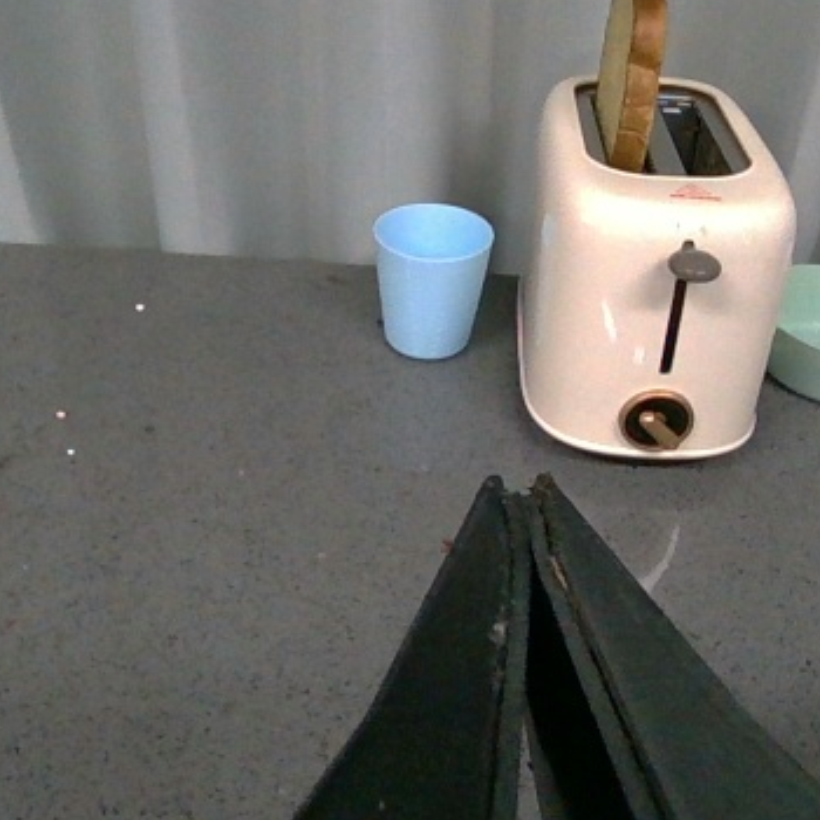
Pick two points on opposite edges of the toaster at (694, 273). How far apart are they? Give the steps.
True size ≈ 13.3 cm
Endpoints: (531, 253), (784, 285)
Apparent size = √((784 − 531)² + (285 − 253)²) = 255 px
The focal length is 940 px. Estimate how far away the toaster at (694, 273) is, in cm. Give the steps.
Distance from the camera = focal length × true size / apparent size = 940 × 13.3 / 255 = 49.0 cm
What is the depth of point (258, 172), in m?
0.72
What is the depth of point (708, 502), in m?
0.51
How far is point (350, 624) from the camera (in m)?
0.43
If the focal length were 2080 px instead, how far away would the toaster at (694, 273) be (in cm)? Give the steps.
Distance from the camera = focal length × true size / apparent size = 2080 × 13.3 / 255 = 108.5 cm
